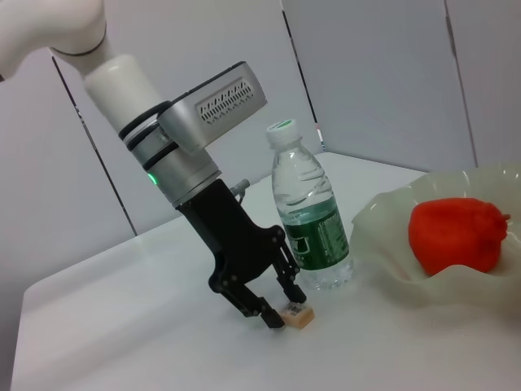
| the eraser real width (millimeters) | 28 |
